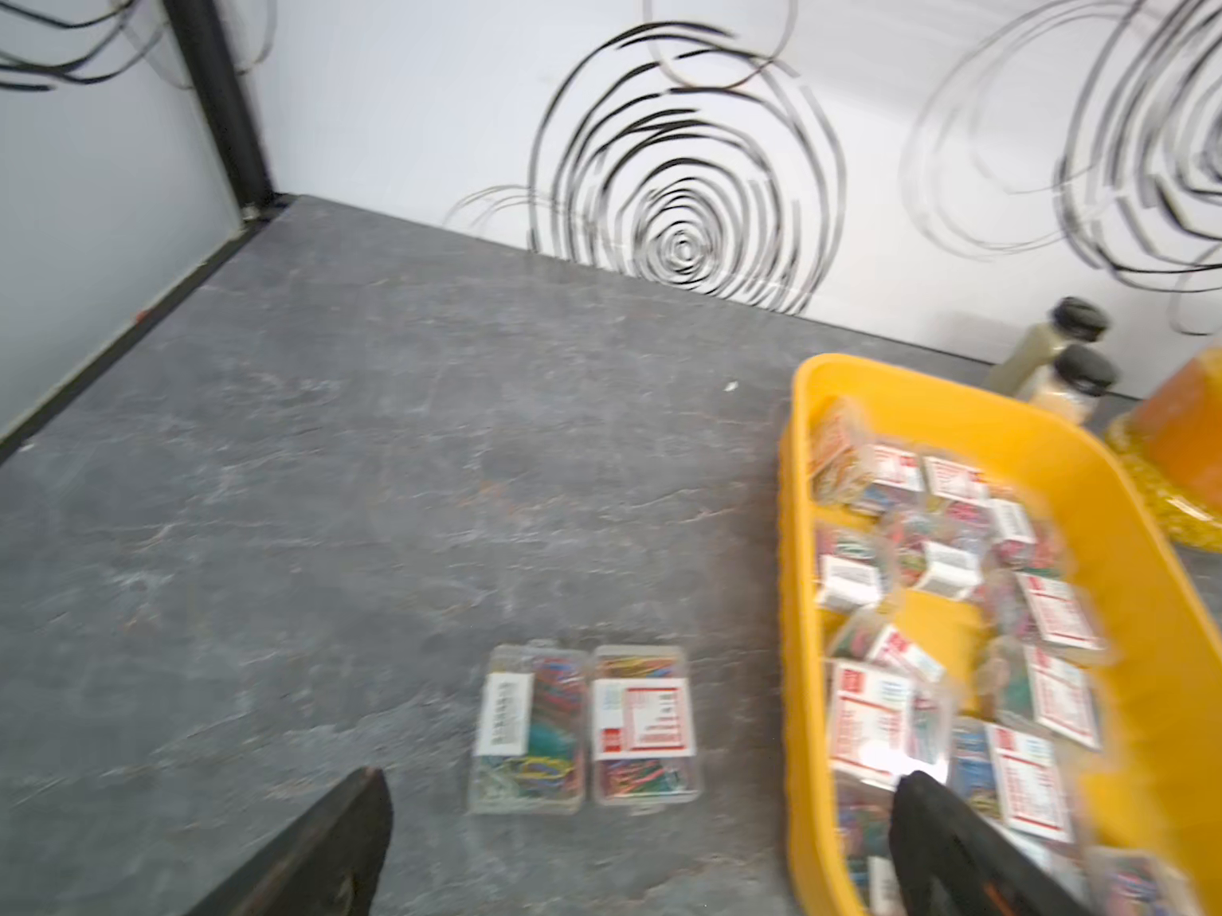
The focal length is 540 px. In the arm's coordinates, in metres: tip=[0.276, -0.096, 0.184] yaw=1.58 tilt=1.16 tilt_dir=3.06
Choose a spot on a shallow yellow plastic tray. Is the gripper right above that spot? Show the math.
Shallow yellow plastic tray: pixel (1206, 794)
Where the gripper would land: (554, 882)
Error right in the image ≈ 0.335 m
Error up in the image ≈ 0.037 m
Image right, in the arm's axes = (cos(yaw), sin(yaw)) = (cos(1.58), sin(1.58)) = (-0.009, 1.000)
Image up, in the arm's axes = (-sin(yaw), cos(yaw)) = (-1.000, -0.009)
Move = error right · image right + error up · image up = 0.335 · (-0.009, 1.000) + 0.037 · (-1.000, -0.009) = (-0.040, 0.335) m
Target = tip + move = (0.276, -0.096) + (-0.040, 0.335) = (0.236, 0.239) m
Distance to move = √((-0.040)² + 0.335²) = 0.337 m
Lined up (within 0.02 m)? 0.337 ≥ 0.02, so no
